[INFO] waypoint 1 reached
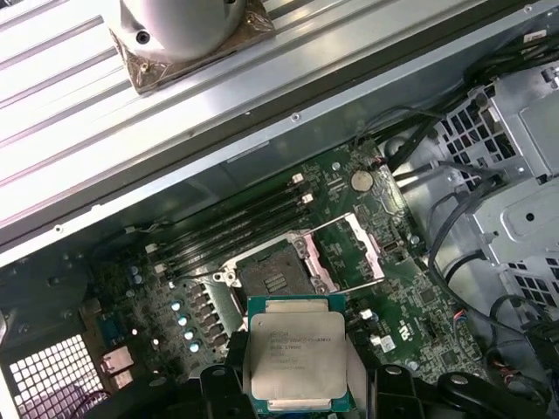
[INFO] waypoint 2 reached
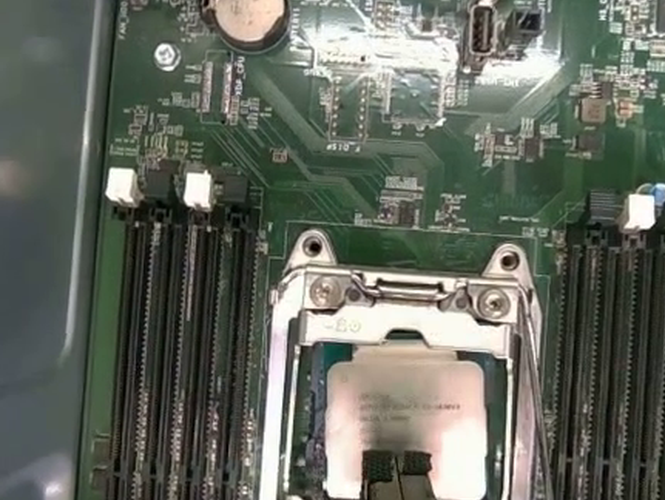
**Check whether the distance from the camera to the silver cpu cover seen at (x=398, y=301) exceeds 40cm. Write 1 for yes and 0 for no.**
0

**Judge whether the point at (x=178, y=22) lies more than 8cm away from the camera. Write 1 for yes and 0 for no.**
1

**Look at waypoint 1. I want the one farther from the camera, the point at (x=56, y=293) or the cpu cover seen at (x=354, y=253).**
The cpu cover seen at (x=354, y=253).

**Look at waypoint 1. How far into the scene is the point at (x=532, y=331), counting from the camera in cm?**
Approximately 26.4cm.

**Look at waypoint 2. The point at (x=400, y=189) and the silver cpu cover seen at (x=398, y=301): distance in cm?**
Approximately 3.2cm.

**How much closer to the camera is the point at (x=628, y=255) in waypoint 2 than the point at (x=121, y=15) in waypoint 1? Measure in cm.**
14.6cm.

